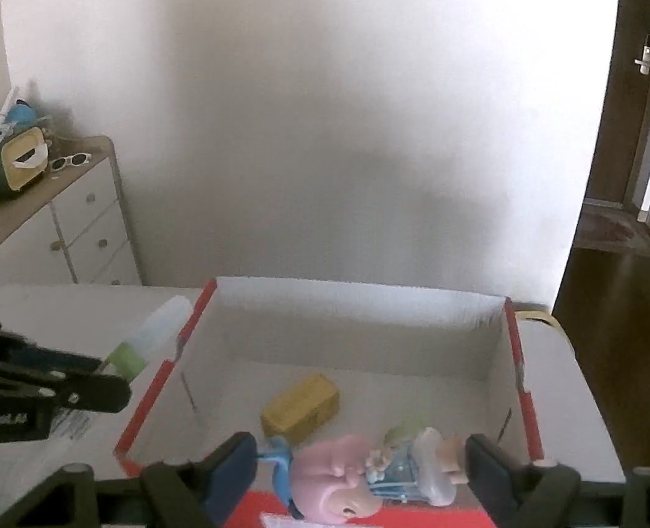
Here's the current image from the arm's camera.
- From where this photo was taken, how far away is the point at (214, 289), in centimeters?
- 41.1cm.
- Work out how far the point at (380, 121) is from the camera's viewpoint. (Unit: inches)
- 41.2in.
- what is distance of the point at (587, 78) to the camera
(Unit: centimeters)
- 89.9cm.
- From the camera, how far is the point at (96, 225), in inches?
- 42.6in.
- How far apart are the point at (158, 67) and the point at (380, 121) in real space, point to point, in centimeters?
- 56.4cm.
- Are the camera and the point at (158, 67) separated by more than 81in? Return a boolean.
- False
